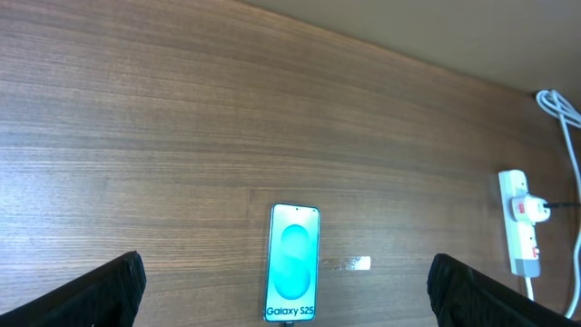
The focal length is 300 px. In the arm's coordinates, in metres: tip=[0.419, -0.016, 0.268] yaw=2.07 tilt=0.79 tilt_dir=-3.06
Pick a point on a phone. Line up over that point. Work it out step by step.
Phone: pixel (295, 219)
Going straight down, the gripper lands at: (198, 246)
Error right in the image ~ 0.121 m
Error up in the image ~ 0.036 m
Image right, in the arm's axes = (cos(yaw), sin(yaw)) = (cos(2.07), sin(2.07)) = (-0.479, 0.878)
Image up, in the arm's axes = (-sin(yaw), cos(yaw)) = (-0.878, -0.479)
Move = error right * image right + error up * image up = 0.121 * (-0.479, 0.878) + 0.036 * (-0.878, -0.479) = (-0.090, 0.089) m
Target = tip + move = (0.419, -0.016) + (-0.090, 0.089) = (0.329, 0.073) m
Length of the move = sqrt((-0.090)**2 + 0.089**2) = 0.127 m
Lined up before moving (within 0.02 m)? 0.127 >= 0.02, so no
